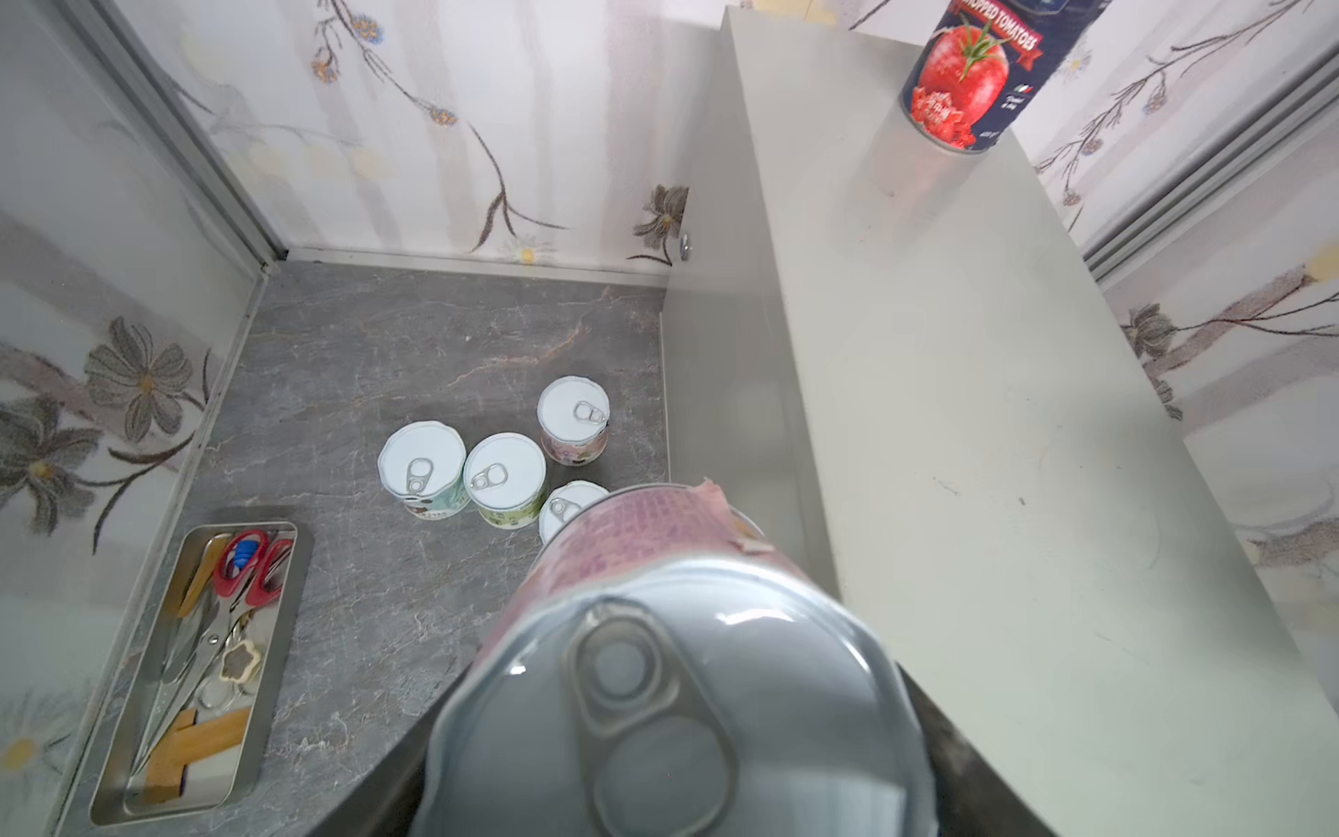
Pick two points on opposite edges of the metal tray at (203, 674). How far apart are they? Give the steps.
Physical size: about 11.1 cm
Edge pixels: (143, 656), (276, 697)
Size in pixels = sqrt((276 - 143)^2 + (697 - 656)^2) = 139 px
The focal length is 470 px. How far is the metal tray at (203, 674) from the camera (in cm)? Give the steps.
Depth = focal length * physical size / size in pixels = 470 * 11.1 / 139 = 37.5 cm
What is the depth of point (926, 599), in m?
0.174
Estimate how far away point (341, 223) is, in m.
0.582
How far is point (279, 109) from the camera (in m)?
0.468
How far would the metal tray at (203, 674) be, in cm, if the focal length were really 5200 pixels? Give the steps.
Depth = focal length * physical size / size in pixels = 5200 * 11.1 / 139 = 415.3 cm
